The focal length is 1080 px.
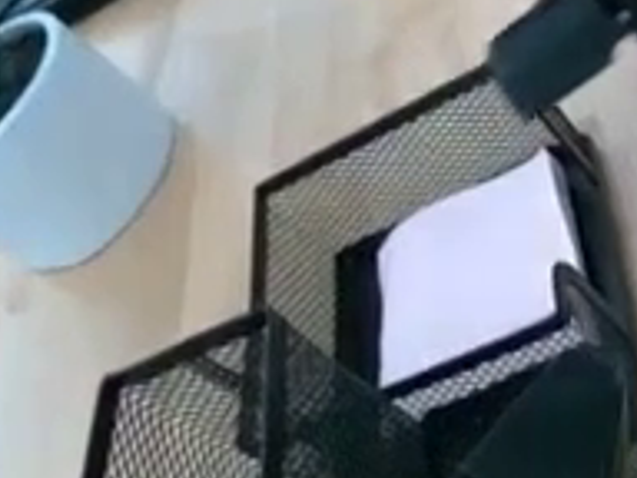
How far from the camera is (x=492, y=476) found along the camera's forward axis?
0.075 m

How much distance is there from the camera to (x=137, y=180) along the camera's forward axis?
20.38 inches

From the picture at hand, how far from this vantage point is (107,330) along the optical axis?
1.588 ft

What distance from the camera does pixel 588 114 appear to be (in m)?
0.368

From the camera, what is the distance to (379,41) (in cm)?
47.6

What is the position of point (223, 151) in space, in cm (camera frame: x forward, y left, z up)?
(50.5, 4.0, 4.1)

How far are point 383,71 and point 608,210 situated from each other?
15.6 cm

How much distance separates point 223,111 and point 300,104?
0.051m

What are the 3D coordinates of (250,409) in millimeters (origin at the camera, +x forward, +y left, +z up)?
(267, 15, -40)

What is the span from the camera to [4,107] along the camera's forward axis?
0.511 metres

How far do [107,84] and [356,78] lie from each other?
11.7 centimetres

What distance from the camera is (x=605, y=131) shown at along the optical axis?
0.358 meters

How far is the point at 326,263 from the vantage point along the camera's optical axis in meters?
0.373

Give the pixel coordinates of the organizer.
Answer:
(343, 346)

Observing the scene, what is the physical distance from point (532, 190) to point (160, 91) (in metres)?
0.284
